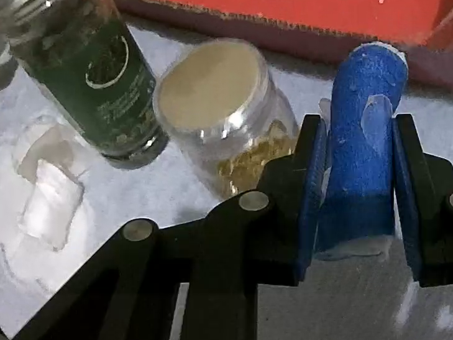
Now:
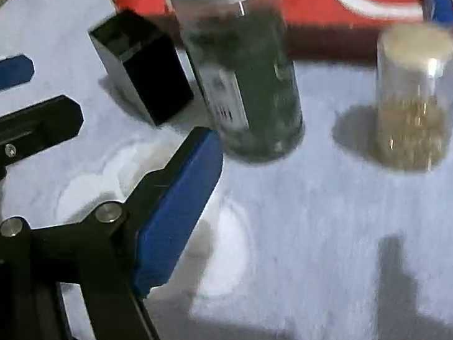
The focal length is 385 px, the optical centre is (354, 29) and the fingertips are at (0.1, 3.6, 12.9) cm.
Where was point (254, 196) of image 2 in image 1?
[103, 200]
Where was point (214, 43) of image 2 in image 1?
[23, 54]
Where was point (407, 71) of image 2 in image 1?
[188, 134]
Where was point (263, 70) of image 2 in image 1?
[76, 82]
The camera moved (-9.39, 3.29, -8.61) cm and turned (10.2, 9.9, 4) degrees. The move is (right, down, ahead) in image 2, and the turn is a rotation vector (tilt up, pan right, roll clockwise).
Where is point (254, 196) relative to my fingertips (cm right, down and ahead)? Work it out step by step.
Match in image 1: (103, 200)
Lens distortion: too large to triangulate
Depth ~ 20.2 cm
Right of the camera ~ -5.8 cm
Down from the camera ~ 9.7 cm
Offset = (right, down, depth) - fingertips = (-5.8, 9.7, 20.2) - (0.1, 3.6, 12.9) = (-5.9, 6.1, 7.3) cm
Would closing now pinch that exact spot? no
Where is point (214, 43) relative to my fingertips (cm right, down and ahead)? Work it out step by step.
Match in image 1: (23, 54)
Lens distortion: too large to triangulate
Depth ~ 17.3 cm
Right of the camera ~ -6.7 cm
Down from the camera ~ 0.7 cm
Offset = (right, down, depth) - fingertips = (-6.7, 0.7, 17.3) - (0.1, 3.6, 12.9) = (-6.8, -2.9, 4.4) cm
Would closing now pinch that exact spot? no
